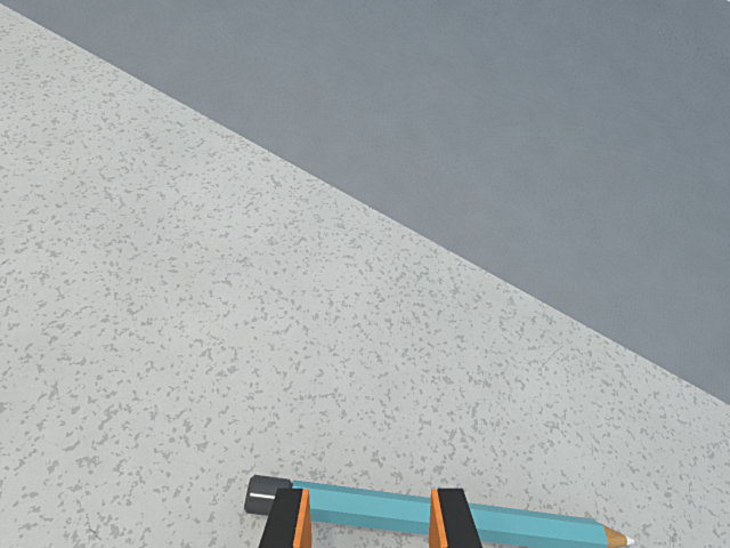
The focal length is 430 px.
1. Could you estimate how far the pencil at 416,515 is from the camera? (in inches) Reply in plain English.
That's 5 in.
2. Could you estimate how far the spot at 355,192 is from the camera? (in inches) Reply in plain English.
That's 43 in.
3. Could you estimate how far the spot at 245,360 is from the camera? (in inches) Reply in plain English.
That's 5 in.
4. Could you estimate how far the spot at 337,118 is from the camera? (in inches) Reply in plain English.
That's 49 in.
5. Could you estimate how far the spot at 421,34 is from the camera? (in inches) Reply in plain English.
That's 66 in.
